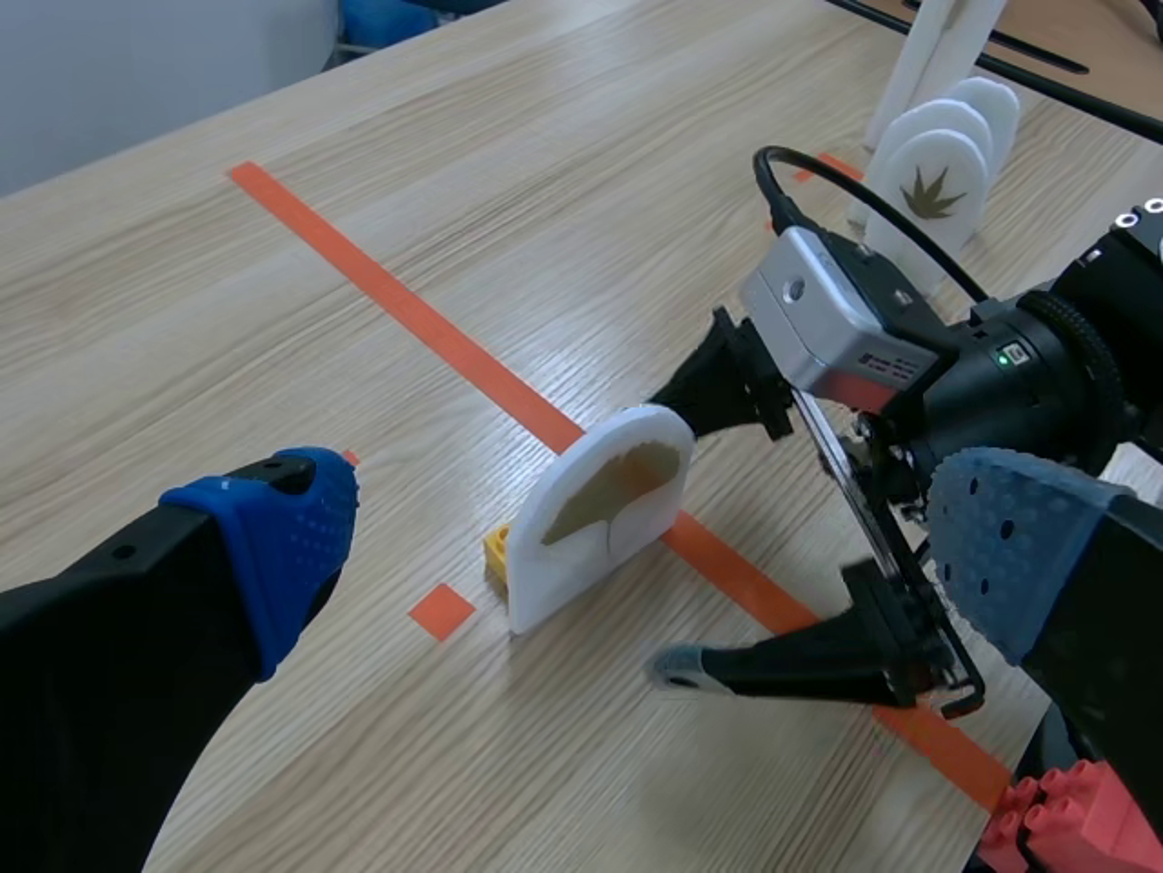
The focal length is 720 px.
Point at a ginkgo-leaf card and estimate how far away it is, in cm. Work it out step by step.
Location: (607, 499)
Edges: (507, 571), (690, 433)
Apparent span = sqrt((690 - 507)^2 + (571 - 433)^2) = 229 px
Physical span ≈ 8.6 cm
Depth = focal length * physical span / apparent span = 720 * 8.6 / 229 = 27.0 cm
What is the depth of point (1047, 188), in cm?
51.2
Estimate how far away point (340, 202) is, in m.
0.450
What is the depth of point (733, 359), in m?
0.281
